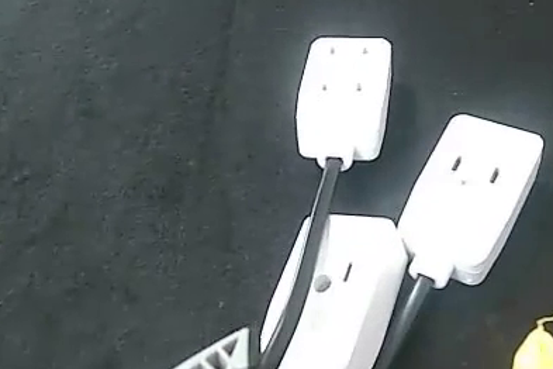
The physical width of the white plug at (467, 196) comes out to 3.0 centimetres.
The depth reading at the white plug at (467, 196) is 18.7 centimetres.
